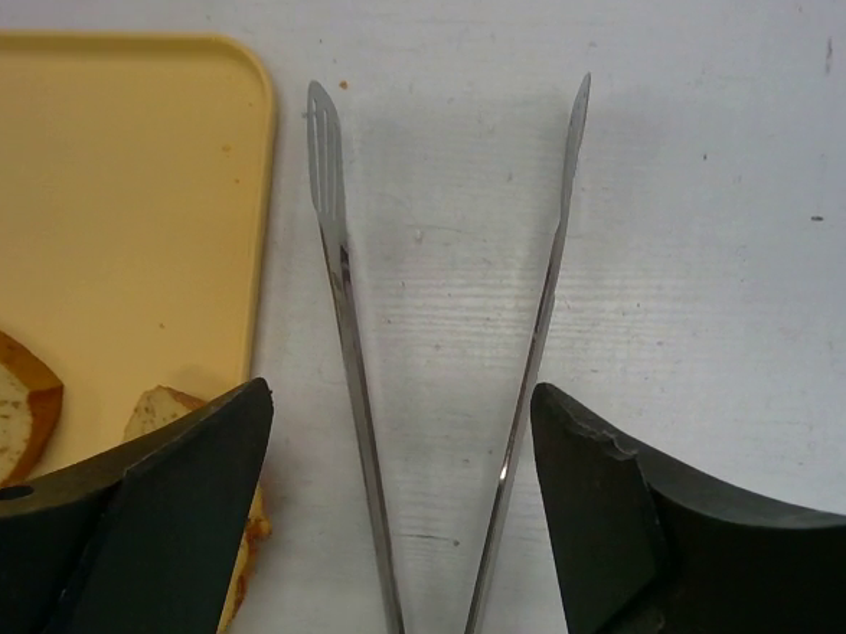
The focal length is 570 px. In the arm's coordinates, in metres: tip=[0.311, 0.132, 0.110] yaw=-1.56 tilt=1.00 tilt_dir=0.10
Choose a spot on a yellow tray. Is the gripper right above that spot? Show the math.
Yellow tray: pixel (116, 152)
Going straight down, the gripper lands at: (437, 395)
Error right in the image ≈ -0.153 m
Error up in the image ≈ 0.114 m
Image right, in the arm's axes = (cos(yaw), sin(yaw)) = (cos(-1.56), sin(-1.56)) = (0.011, -1.000)
Image up, in the arm's axes = (-sin(yaw), cos(yaw)) = (1.000, 0.011)
Move = error right × image right + error up × image up = -0.153 × (0.011, -1.000) + 0.114 × (1.000, 0.011) = (0.112, 0.154) m
Target = tip + move = (0.311, 0.132) + (0.112, 0.154) = (0.423, 0.286) m
Length of the move = √(0.112² + 0.154²) = 0.190 m
Lined up (within 0.02 m)? 0.190 ≥ 0.02, so no
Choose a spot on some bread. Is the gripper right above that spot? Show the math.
Bread: pixel (10, 391)
Going straight down, the gripper lands at: (437, 395)
Error right in the image ≈ -0.180 m
Error up in the image ≈ 0.000 m
Image right, in the arm's axes = (cos(yaw), sin(yaw)) = (cos(-1.56), sin(-1.56)) = (0.011, -1.000)
Image up, in the arm's axes = (-sin(yaw), cos(yaw)) = (1.000, 0.011)
Move = error right × image right + error up × image up = -0.180 × (0.011, -1.000) + 0.000 × (1.000, 0.011) = (-0.002, 0.180) m
Target = tip + move = (0.311, 0.132) + (-0.002, 0.180) = (0.309, 0.312) m
Length of the move = √((-0.002)² + 0.180²) = 0.180 m
Lined up (within 0.02 m)? 0.180 ≥ 0.02, so no
